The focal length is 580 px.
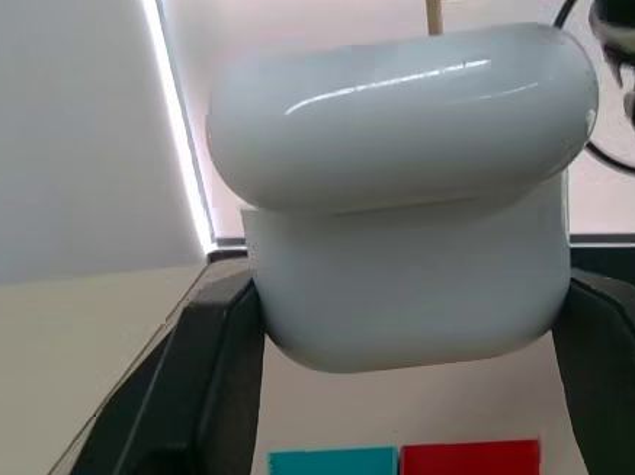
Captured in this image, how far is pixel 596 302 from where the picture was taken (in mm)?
81

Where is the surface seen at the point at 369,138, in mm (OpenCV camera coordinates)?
(6, -12, 69)

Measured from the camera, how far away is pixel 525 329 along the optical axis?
0.277 feet

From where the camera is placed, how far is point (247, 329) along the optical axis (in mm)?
88

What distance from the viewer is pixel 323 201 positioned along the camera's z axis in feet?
0.245

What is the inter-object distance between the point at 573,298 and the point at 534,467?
224 mm

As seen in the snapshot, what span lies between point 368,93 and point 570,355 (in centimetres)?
5.5

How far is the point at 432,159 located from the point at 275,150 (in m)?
0.019

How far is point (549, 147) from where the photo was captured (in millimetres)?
68

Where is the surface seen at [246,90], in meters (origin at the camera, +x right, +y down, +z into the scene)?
(-0.009, -0.018, 0.073)

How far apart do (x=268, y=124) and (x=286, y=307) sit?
3.0 centimetres

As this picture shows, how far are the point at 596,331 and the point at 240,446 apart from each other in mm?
53

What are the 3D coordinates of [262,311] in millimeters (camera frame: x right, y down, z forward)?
(-9, 12, 95)

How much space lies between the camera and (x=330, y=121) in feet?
0.227

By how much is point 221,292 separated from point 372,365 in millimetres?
27

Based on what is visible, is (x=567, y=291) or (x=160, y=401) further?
(x=567, y=291)

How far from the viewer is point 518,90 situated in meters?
0.066

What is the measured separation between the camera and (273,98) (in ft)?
0.234

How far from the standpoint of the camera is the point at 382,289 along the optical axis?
0.084m
